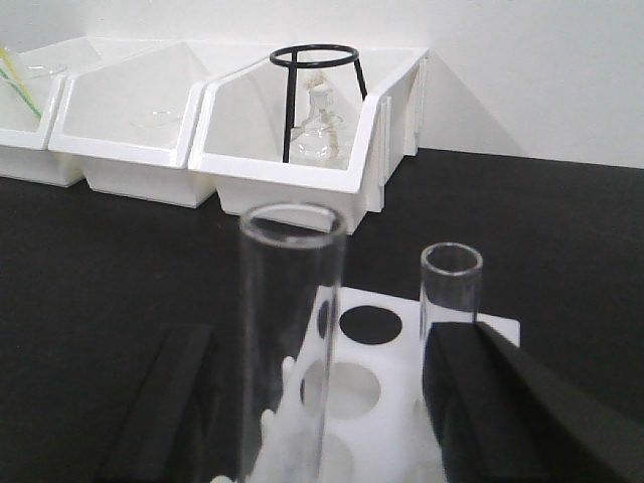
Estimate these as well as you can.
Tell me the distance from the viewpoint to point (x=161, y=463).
Around 7.1 cm
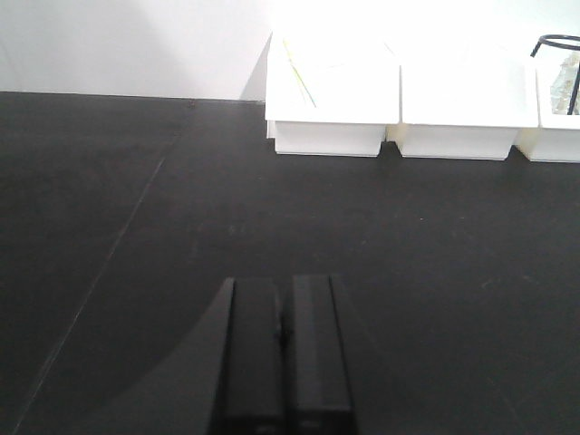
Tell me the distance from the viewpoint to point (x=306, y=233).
Around 41.4 cm
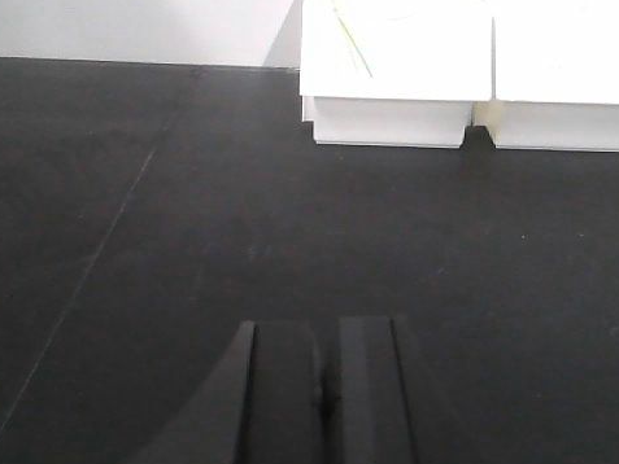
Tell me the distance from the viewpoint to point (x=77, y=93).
Around 65.0 cm
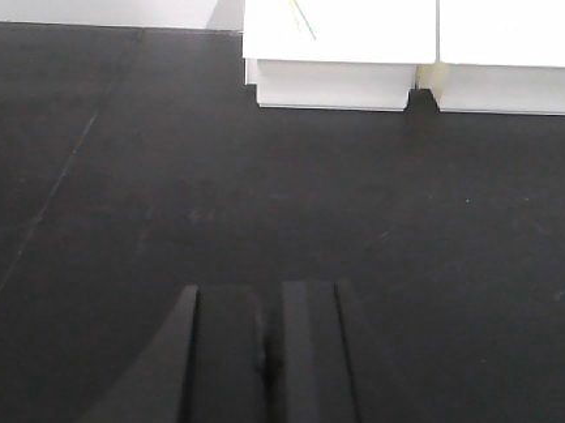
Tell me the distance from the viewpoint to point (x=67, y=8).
Around 72.2 cm
